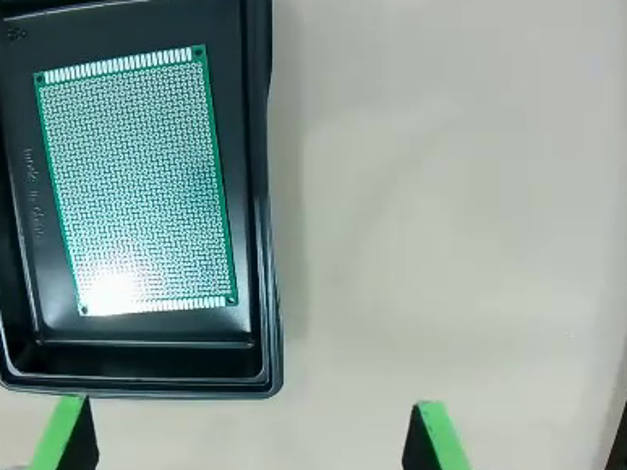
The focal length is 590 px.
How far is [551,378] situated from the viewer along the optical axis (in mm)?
290

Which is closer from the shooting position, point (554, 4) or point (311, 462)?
point (554, 4)

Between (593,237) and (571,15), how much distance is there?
0.348ft

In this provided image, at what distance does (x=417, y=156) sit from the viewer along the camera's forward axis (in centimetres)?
25.2

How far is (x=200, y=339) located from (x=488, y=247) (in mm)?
145

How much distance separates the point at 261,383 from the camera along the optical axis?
253 mm

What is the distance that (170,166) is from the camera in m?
0.25

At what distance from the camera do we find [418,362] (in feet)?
0.93

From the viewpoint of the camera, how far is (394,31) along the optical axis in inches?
9.26

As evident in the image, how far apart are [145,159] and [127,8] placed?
68 millimetres

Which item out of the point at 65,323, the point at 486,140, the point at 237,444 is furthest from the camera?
the point at 237,444

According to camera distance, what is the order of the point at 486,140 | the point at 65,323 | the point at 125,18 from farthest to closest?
the point at 65,323 → the point at 486,140 → the point at 125,18

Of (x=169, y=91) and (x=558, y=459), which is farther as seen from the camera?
(x=558, y=459)

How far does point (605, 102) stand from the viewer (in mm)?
246

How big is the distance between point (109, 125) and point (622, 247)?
255 mm

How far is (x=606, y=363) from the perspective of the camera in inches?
11.34

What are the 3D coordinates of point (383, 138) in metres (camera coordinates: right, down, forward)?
(0.031, -0.042, 0.249)

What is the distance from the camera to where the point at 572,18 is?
0.23 metres

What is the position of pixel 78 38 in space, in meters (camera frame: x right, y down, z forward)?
(-0.101, -0.088, 0.231)

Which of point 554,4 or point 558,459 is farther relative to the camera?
point 558,459

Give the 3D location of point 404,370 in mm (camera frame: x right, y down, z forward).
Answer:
(47, 67, 285)

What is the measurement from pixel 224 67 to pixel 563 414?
255mm

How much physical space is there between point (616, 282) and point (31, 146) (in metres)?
0.30
